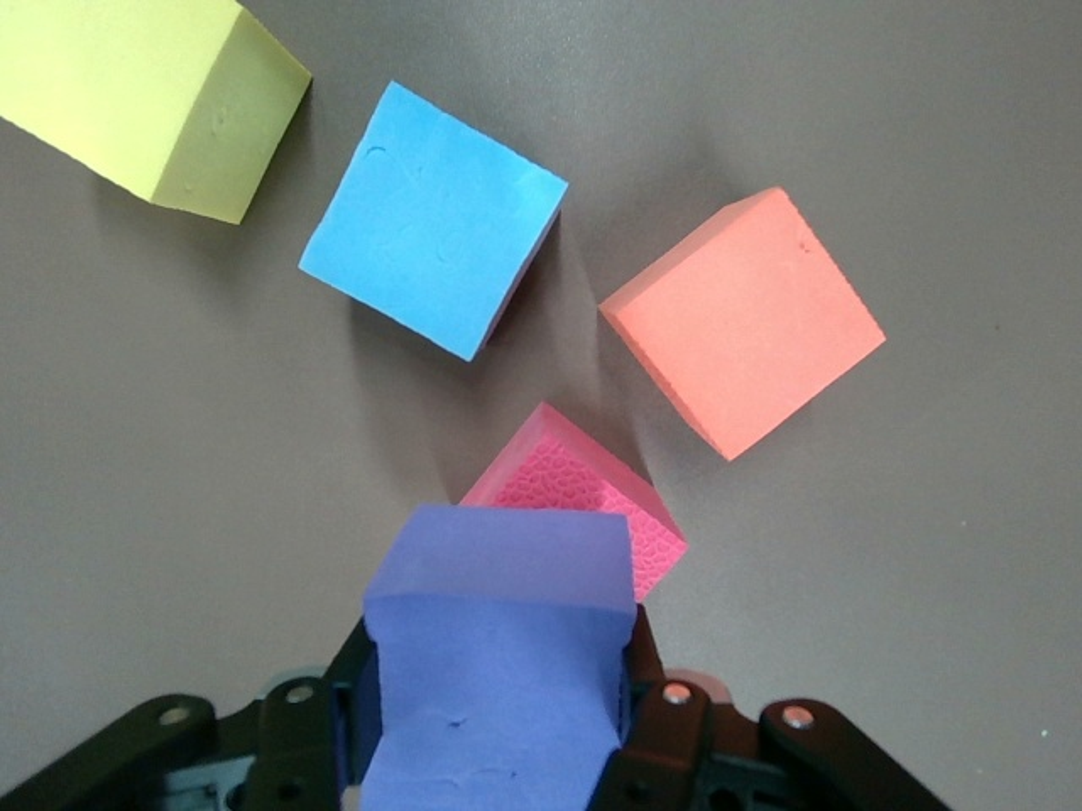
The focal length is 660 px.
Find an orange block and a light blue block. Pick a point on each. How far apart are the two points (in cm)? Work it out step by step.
Orange block: at (746, 320), depth ≈ 19.9 cm
Light blue block: at (437, 220), depth ≈ 19.4 cm
Offset across the image ≈ 9.8 cm
Depth offset = 19.9 − 19.4 = 0.5 cm
Straight-line distance = √(offset across the image² + depth offset²) = √(9.8² + 0.5²) = 9.8 cm
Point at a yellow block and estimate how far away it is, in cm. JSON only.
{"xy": [171, 93], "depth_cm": 18.5}
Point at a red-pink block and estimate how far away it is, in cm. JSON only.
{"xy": [550, 465], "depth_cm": 20.5}
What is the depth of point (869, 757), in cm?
9.7
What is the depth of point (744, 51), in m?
0.242
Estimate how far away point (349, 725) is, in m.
0.120
